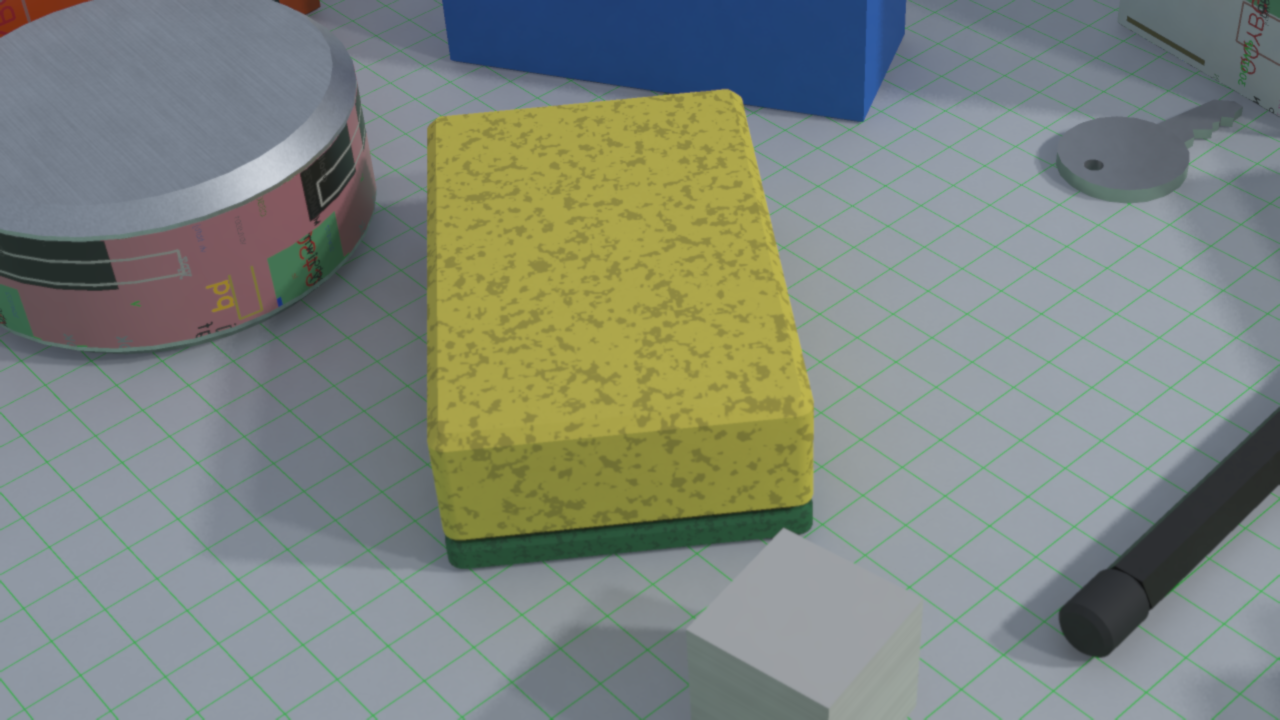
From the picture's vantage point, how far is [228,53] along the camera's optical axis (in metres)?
0.367

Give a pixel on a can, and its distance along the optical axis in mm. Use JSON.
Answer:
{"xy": [174, 171], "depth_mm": 336}

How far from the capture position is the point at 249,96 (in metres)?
0.354

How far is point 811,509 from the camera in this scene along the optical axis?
0.305m

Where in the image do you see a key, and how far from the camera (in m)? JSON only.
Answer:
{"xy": [1137, 152], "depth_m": 0.379}

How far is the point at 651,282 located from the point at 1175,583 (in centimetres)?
9.8

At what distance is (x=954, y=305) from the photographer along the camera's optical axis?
0.350 metres

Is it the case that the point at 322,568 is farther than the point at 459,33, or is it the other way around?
the point at 459,33

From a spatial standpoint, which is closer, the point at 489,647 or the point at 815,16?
the point at 489,647

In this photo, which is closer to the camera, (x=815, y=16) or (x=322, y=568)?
(x=322, y=568)

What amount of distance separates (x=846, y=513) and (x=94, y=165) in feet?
0.494

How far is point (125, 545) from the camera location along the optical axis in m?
0.314

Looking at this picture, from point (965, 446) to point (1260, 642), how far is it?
6.0cm

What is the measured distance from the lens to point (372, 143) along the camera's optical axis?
1.321 ft

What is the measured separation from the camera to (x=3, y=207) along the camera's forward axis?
33.3cm

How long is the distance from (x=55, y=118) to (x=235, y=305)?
0.051 meters

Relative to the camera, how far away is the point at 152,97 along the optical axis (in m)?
0.356

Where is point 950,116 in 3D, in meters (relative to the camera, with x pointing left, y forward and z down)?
(-0.067, 0.398, -0.052)

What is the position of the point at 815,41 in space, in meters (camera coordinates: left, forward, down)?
(-0.037, 0.388, -0.067)
